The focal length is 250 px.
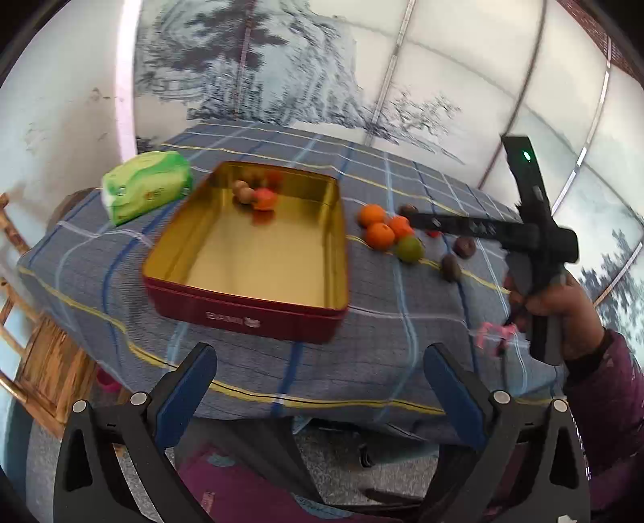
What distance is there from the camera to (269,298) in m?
0.233

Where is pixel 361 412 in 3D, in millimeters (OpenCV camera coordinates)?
(34, 116, 183)

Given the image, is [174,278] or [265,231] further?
[265,231]

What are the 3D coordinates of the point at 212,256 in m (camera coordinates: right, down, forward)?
(-0.117, -0.018, 0.252)

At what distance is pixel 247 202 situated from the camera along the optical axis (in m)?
0.322

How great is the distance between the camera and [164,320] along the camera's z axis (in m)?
0.189

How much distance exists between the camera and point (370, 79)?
2.062 feet

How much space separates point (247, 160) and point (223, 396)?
1.400 feet

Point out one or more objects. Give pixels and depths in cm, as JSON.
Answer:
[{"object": "green fruit", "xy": [410, 249], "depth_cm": 30.4}, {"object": "tin", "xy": [241, 298], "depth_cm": 16.8}, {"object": "cloth", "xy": [363, 345], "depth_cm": 21.7}]

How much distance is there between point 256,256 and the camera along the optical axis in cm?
26.7

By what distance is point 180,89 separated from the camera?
0.617 meters

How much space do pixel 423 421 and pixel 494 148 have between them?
979mm

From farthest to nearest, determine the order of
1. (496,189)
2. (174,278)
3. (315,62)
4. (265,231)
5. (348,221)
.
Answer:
(496,189) > (315,62) > (348,221) > (265,231) > (174,278)

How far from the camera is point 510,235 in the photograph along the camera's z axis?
0.146 meters

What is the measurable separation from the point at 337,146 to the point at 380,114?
278 millimetres

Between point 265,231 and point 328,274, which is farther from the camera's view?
point 265,231

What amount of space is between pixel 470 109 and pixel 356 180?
630 mm

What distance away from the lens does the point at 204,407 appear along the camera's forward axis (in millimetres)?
153
